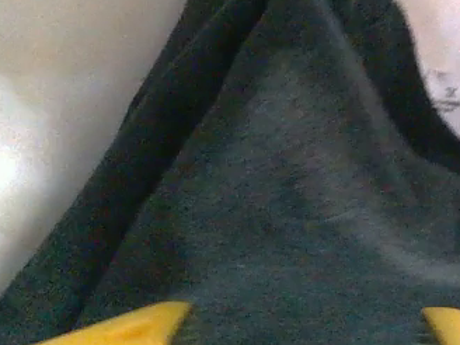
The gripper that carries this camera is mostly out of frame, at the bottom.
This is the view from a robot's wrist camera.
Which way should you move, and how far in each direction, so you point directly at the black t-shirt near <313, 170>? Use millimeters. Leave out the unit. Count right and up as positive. +1, +12
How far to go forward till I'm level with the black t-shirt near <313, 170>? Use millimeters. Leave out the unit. 35
